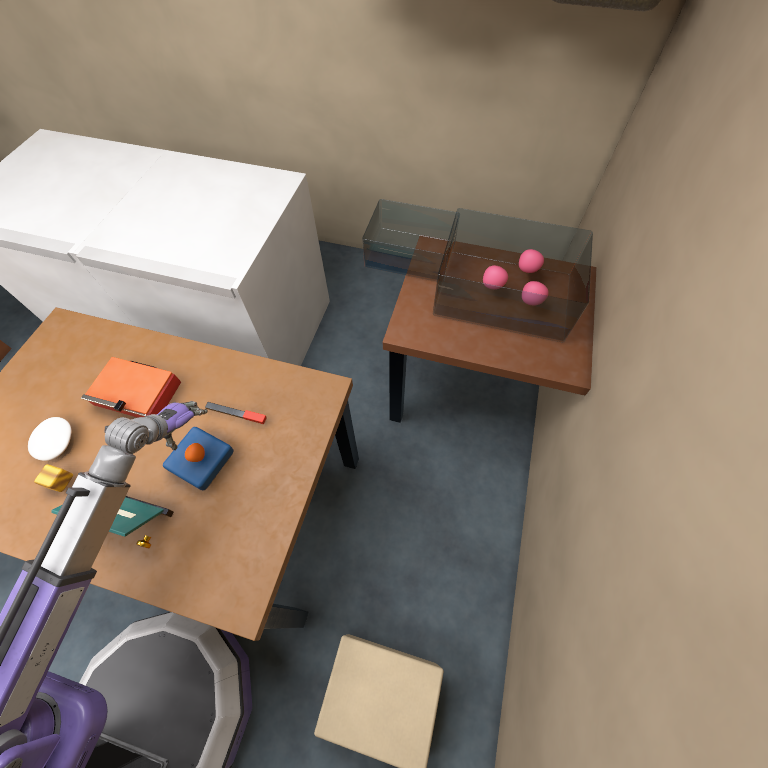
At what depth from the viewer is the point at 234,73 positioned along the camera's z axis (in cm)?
207.1

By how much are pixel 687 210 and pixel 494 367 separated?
2.267 ft

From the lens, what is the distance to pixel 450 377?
2.321 m

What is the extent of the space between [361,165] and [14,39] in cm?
195.3

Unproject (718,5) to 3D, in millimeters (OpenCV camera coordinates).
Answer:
(928, -1051, 1168)

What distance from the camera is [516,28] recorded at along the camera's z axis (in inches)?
64.01

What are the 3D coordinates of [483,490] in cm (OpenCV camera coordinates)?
(47.5, 50.8, 200.8)

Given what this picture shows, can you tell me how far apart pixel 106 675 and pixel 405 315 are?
1.655 m

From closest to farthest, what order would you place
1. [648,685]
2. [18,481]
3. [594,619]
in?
[648,685] < [594,619] < [18,481]

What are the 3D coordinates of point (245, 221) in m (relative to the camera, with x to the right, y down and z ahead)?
(-0.564, -0.662, 1.713)

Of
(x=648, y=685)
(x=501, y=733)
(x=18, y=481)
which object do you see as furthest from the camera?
(x=501, y=733)

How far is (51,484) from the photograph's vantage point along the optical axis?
1.213 meters

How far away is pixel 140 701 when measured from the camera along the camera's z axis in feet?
4.651

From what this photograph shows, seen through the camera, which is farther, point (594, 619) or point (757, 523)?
point (594, 619)

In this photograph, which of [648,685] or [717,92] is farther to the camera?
[717,92]

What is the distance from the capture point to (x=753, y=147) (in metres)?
0.843

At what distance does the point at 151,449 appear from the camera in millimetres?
1323

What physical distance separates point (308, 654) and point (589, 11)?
266.0 cm

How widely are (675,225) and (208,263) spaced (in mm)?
1516

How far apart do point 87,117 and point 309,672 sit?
324.7 centimetres

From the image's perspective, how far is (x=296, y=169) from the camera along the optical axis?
96.10 inches

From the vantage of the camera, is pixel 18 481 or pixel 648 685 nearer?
pixel 648 685

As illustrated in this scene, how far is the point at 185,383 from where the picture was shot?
1441mm
